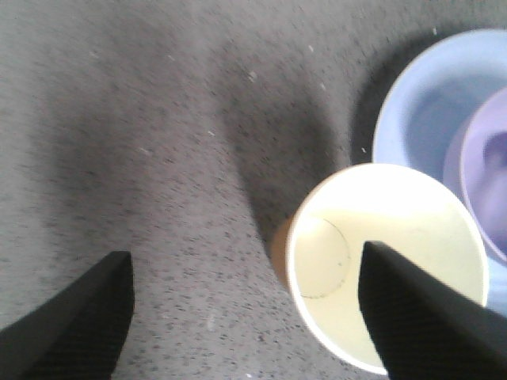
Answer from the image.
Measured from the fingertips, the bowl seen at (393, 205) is 0.12 m away.
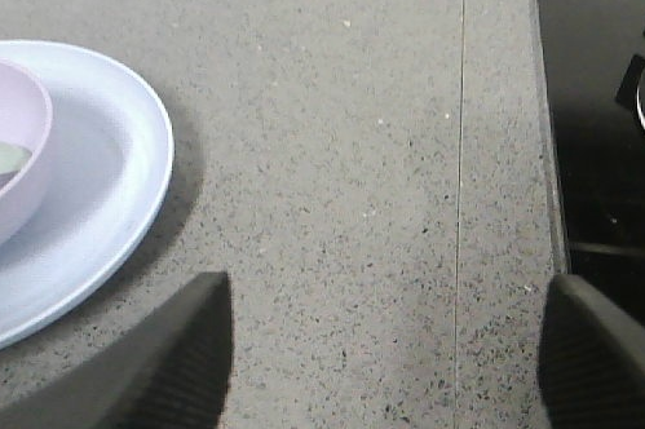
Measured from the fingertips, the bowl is 0.33 m away.
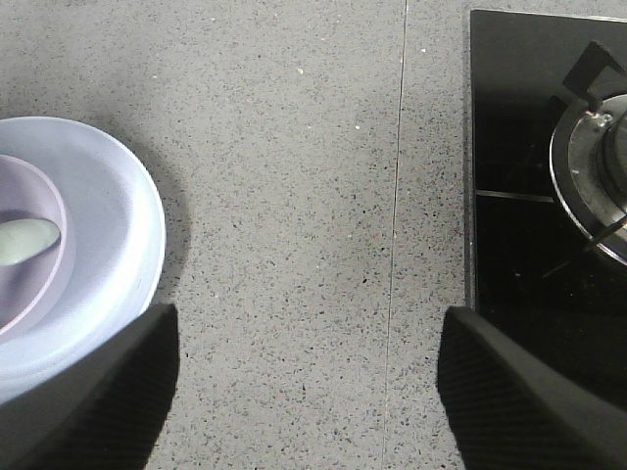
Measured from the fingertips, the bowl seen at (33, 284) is 0.30 m away.
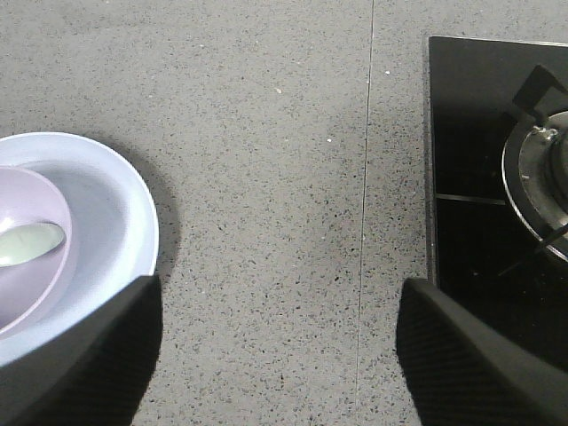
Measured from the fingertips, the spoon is 0.29 m away.
